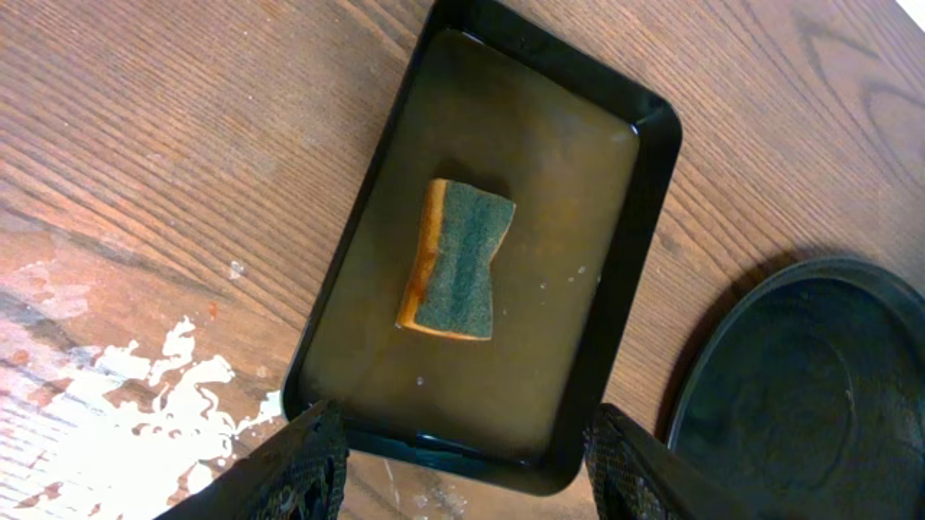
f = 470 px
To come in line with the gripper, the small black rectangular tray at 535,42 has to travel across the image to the left.
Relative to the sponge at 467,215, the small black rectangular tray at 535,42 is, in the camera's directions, 1.7 in right, 4.4 in up and 0.6 in forward.
